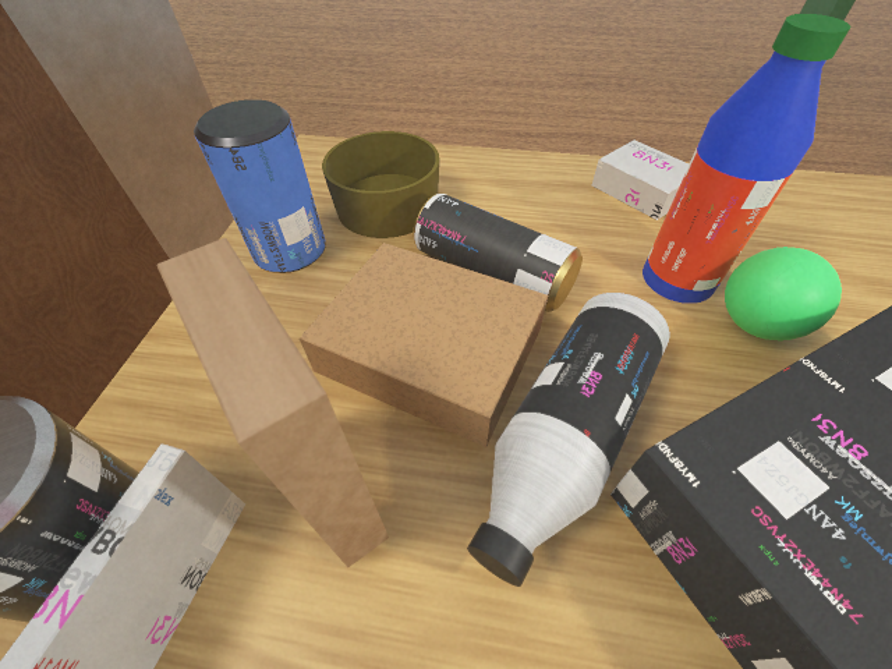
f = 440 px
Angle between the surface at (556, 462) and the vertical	65°
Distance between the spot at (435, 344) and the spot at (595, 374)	9.9 cm
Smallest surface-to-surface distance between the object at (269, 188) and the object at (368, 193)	2.1 cm
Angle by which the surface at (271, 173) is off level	90°
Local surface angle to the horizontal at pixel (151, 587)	90°
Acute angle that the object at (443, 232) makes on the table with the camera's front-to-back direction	53°
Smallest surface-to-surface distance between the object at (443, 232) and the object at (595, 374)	2.1 cm
